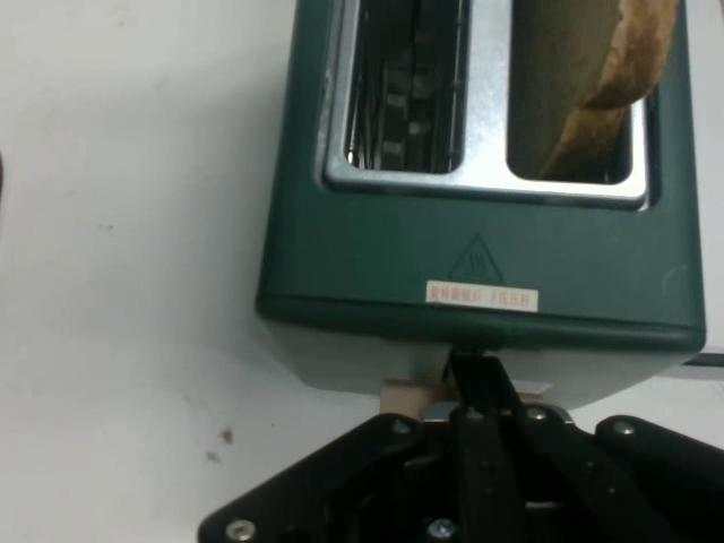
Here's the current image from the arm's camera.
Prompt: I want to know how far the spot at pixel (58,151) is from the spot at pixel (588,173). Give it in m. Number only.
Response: 0.289

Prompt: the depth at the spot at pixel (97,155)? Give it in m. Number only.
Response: 0.370

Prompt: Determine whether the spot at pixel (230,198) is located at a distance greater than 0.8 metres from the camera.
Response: No.

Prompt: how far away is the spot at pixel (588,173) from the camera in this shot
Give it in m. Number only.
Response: 0.200

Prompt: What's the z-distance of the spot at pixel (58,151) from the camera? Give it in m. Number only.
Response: 0.371

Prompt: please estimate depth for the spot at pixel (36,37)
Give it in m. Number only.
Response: 0.393

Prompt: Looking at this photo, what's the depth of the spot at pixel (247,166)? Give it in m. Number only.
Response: 0.365

